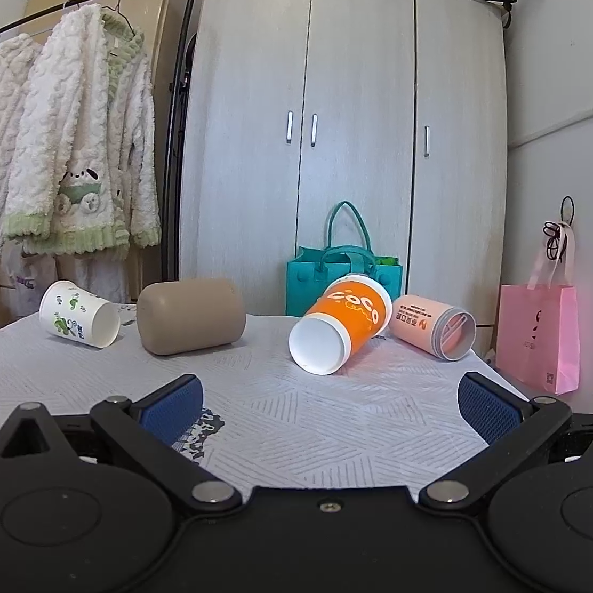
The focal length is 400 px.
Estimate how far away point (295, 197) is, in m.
1.131
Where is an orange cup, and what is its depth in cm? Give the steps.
Location: (352, 311)
Edges: (316, 301), (361, 346)
Size in pixels = √((361 - 316)² + (346 - 301)²) = 64 px
Actual size ≈ 6.4 cm
Distance = focal length × actual size / size in pixels = 400 × 6.4 / 64 = 40.0 cm
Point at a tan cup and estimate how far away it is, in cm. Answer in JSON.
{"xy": [438, 328], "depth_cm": 42.2}
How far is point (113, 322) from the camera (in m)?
0.395
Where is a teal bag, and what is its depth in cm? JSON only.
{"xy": [313, 270], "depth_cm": 97.5}
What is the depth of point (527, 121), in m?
1.097
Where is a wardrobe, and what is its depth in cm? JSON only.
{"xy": [334, 85], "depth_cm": 108.7}
